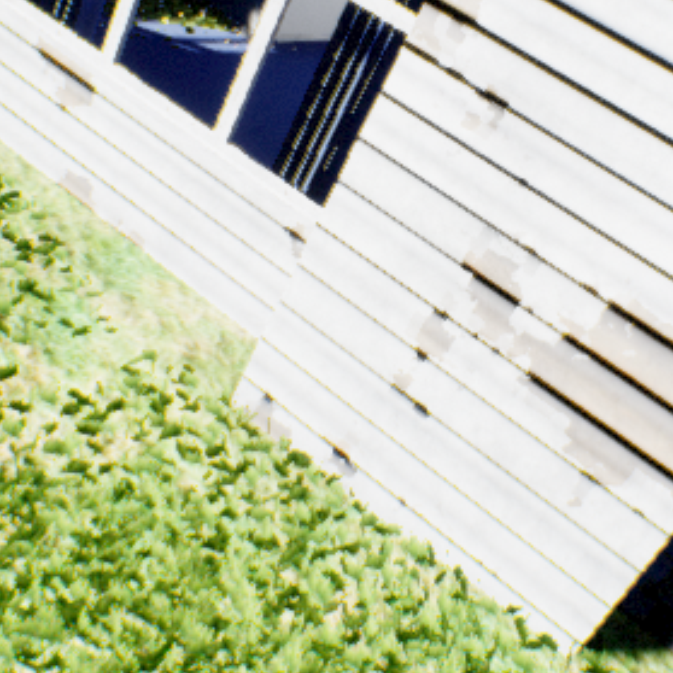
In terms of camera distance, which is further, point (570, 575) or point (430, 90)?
point (570, 575)

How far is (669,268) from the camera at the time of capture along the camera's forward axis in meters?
2.86

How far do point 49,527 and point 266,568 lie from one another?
851 millimetres

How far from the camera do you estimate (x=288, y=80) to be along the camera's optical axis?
340 inches

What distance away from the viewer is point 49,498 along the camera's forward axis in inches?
130

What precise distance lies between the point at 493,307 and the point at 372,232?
2.09 ft

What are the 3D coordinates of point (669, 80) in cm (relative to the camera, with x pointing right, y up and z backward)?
(124, 94, -261)

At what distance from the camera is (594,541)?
343 cm

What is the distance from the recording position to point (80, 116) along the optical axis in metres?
4.91

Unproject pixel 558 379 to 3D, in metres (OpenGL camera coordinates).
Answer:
(0.95, -0.17, -3.26)

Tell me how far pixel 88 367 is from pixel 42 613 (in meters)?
1.35

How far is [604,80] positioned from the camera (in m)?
2.73

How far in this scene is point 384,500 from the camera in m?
3.92

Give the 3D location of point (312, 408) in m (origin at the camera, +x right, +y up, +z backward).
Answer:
(-0.09, -0.32, -3.96)

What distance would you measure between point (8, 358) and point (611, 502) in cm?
278

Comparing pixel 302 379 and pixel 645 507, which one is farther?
pixel 302 379

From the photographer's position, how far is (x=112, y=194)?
498cm

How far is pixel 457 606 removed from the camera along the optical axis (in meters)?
3.57

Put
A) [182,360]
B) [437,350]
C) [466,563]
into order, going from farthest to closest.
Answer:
[182,360]
[466,563]
[437,350]

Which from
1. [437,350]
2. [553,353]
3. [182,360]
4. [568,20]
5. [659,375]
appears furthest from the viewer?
[182,360]

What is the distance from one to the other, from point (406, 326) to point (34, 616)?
1.70 meters

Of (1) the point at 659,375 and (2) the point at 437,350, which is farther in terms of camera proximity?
(2) the point at 437,350

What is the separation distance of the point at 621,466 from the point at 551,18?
1863mm
